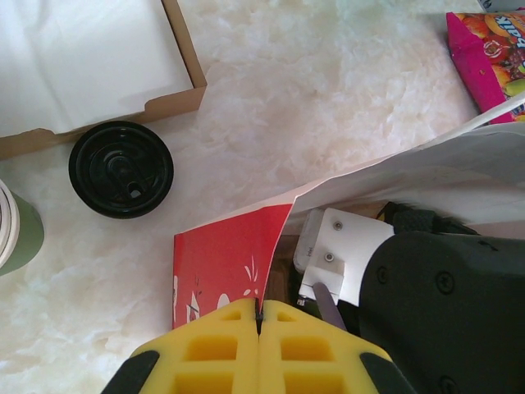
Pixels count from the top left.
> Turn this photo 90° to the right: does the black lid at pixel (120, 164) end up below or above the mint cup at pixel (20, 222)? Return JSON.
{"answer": "below"}
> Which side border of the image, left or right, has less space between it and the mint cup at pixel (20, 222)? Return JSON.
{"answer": "left"}
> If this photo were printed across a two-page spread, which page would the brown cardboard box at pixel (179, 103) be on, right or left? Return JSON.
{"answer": "left"}
